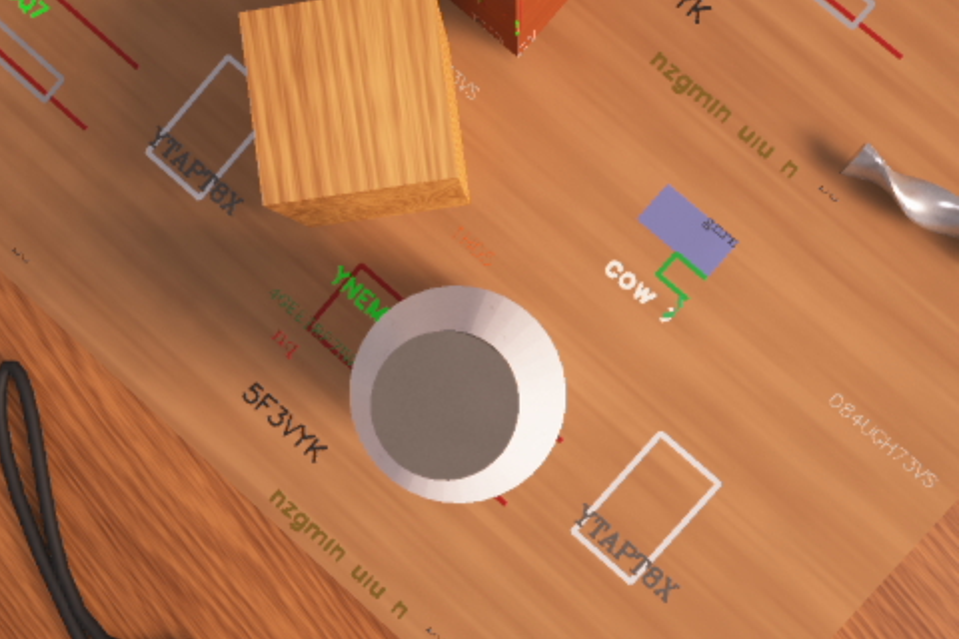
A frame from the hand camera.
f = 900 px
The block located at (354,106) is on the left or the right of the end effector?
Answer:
Left
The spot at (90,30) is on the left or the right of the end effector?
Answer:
Left
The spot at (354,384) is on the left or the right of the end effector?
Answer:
Left
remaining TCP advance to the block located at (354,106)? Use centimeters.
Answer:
About 16.2 cm
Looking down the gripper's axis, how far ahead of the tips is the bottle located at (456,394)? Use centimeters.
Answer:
About 8.9 cm
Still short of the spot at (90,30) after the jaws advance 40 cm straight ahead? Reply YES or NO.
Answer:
NO
